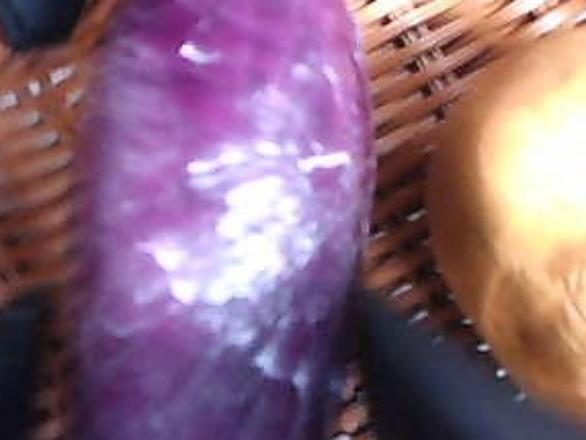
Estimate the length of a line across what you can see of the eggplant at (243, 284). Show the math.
Physical span ≈ 2.8 cm
Endpoints: (79, 270), (347, 294)
Span in the image = √((347 − 79)² + (294 − 270)²) = 269 px
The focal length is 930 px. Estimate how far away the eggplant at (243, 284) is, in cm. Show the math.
Distance = focal length × physical span / span in the image = 930 × 2.8 / 269 = 9.7 cm
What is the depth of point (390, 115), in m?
0.187
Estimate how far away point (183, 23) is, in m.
0.097
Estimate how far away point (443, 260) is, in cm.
16.2
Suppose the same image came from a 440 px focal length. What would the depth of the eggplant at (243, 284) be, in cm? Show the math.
Distance = focal length × physical span / span in the image = 440 × 2.8 / 269 = 4.6 cm
